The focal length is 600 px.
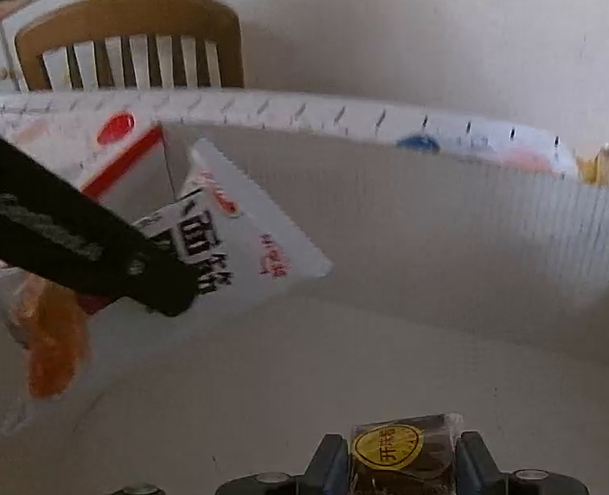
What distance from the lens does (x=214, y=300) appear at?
21.1 centimetres

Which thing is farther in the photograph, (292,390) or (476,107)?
(476,107)

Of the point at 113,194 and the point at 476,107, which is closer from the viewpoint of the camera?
the point at 113,194

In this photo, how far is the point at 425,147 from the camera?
0.464 m

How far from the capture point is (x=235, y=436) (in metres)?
0.283

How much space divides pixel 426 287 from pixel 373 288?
0.031 metres

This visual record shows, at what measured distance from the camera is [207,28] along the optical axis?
832 mm

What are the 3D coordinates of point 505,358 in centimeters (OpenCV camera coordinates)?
(10.5, 5.8, 30.1)

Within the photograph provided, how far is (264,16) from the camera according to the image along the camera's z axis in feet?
3.940

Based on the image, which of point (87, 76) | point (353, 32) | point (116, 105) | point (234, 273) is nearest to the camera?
point (234, 273)

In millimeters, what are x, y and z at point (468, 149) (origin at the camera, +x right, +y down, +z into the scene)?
(127, -79, 456)

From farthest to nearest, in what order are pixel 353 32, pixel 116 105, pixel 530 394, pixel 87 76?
1. pixel 353 32
2. pixel 87 76
3. pixel 116 105
4. pixel 530 394

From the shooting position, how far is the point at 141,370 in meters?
0.324

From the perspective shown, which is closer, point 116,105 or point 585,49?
point 116,105

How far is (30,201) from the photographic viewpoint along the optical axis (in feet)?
0.339

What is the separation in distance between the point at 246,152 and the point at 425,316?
0.131 metres

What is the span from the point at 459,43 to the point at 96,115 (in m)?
0.774

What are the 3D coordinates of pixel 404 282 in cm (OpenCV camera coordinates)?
(5.3, 1.8, 31.7)

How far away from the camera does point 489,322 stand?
0.306 metres

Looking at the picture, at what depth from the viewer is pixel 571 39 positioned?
102.2 cm

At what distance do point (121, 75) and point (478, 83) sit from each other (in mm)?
683

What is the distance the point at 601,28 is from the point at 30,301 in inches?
43.95

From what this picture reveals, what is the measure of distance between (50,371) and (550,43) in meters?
1.110
